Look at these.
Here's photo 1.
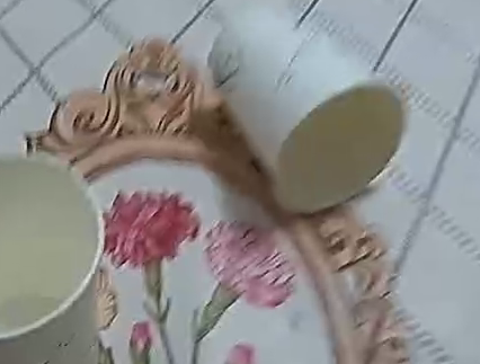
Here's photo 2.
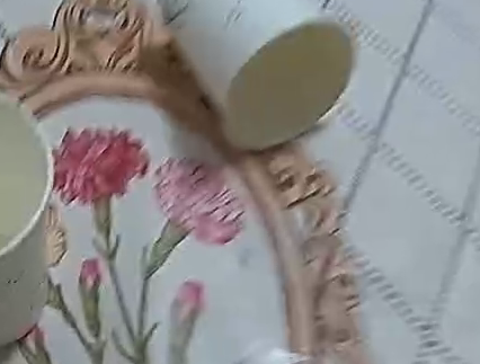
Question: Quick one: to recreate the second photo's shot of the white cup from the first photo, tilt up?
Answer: No

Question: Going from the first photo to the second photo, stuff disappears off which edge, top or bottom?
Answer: Top

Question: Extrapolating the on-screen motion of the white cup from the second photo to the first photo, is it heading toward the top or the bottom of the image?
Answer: The bottom

